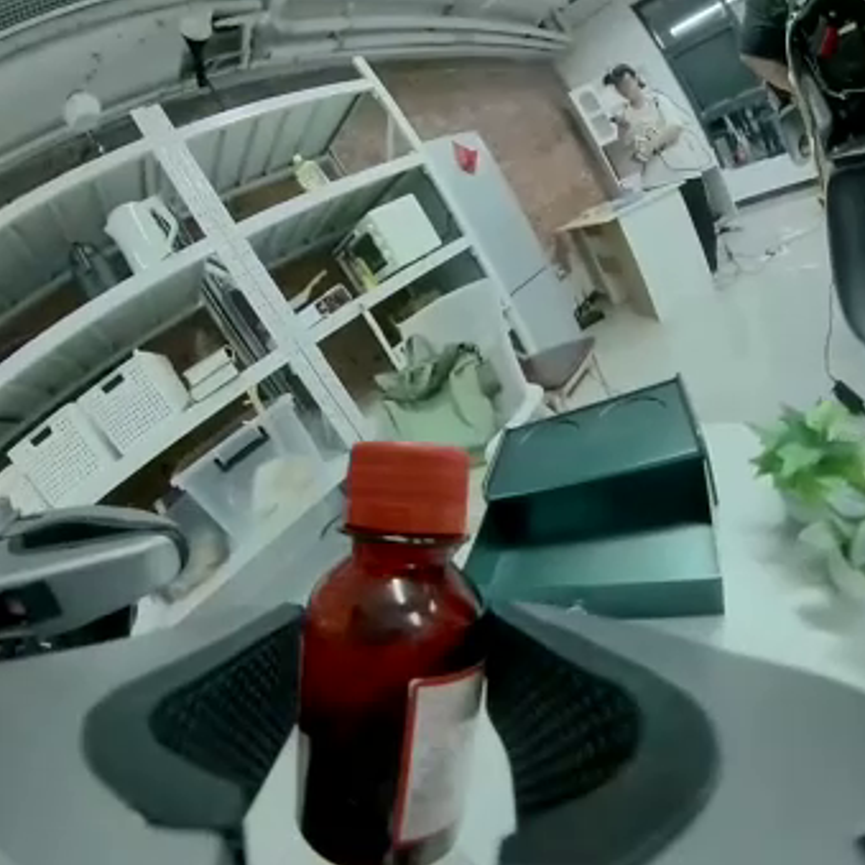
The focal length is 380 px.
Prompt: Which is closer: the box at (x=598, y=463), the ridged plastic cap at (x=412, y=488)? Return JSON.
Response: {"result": "ridged plastic cap"}

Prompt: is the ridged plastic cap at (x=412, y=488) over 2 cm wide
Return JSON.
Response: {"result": true}

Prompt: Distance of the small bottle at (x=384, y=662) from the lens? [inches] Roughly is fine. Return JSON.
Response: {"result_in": 3}

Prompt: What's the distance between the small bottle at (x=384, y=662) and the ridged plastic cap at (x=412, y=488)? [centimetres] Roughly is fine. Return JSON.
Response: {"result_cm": 5}

